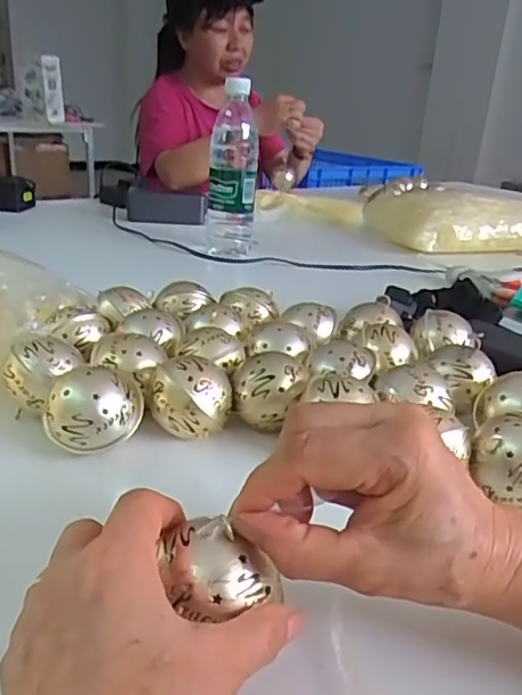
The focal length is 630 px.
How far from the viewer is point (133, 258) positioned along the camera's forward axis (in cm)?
100.4

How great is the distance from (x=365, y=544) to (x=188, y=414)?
7.46 inches

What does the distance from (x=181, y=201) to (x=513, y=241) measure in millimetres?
556

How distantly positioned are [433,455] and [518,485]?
151mm

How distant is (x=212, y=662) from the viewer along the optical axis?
0.630ft

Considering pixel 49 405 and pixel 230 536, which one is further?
pixel 49 405

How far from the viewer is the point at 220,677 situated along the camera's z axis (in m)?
0.190

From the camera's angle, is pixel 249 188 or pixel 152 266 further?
pixel 152 266

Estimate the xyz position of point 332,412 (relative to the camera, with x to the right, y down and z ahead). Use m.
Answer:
(0.028, 0.025, 0.247)

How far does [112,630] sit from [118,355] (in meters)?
0.266

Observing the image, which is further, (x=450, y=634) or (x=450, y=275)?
(x=450, y=275)

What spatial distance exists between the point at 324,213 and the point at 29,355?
2.913ft

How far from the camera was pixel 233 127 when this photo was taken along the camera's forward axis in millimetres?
866

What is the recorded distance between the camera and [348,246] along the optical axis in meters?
1.057

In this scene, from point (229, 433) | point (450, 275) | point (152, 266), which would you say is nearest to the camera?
point (229, 433)

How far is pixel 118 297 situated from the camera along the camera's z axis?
533 millimetres

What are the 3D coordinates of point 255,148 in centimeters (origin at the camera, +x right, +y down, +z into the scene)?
(-0.8, -26.5, 85.9)

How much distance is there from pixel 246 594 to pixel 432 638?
0.092m

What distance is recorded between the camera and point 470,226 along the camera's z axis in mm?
989

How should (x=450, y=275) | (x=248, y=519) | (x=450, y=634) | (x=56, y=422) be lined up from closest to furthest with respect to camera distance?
(x=248, y=519)
(x=450, y=634)
(x=56, y=422)
(x=450, y=275)

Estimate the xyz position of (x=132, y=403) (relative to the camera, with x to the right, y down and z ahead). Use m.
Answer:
(-0.080, 0.035, 0.392)

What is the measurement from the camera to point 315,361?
17.97 inches

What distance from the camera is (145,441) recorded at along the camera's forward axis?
408 mm
